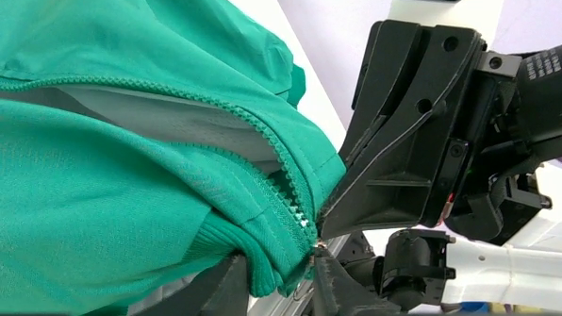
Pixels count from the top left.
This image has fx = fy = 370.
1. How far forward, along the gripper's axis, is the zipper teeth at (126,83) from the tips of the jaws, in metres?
About 0.049 metres.
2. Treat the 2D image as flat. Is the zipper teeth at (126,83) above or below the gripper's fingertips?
Above.
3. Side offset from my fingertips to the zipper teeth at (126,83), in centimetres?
6.1 centimetres left.
